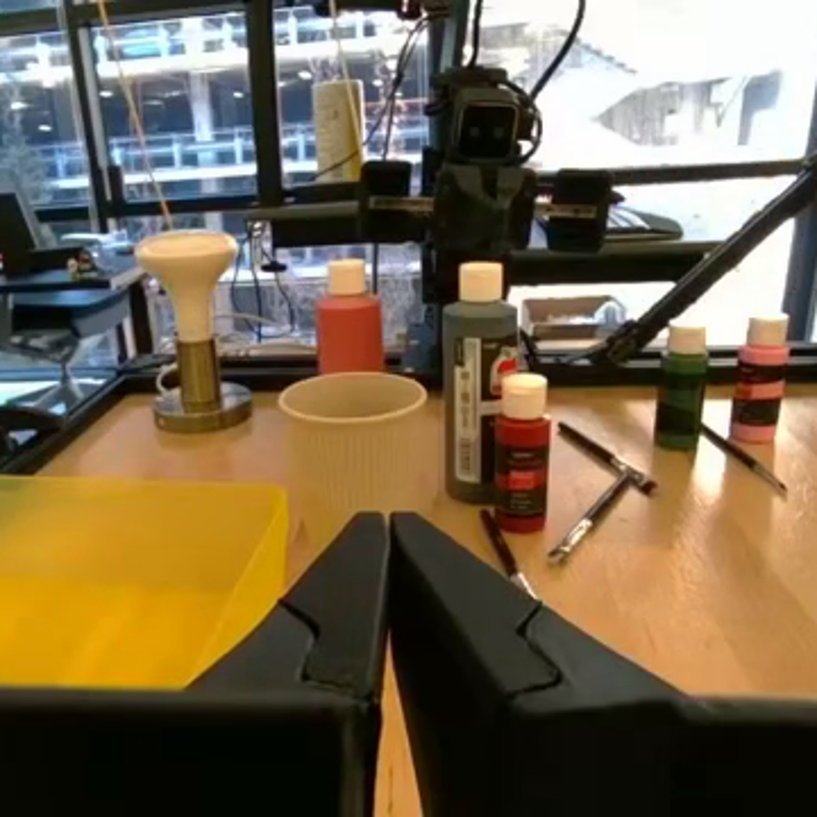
### Does a tool sliding straight from the red-labelled bottle at (525,427) to the cup move toward the image's right edge?
No.

### If I drag the red-labelled bottle at (525,427) straight away from the cup, which way does it move in the image, right or left?
Right.

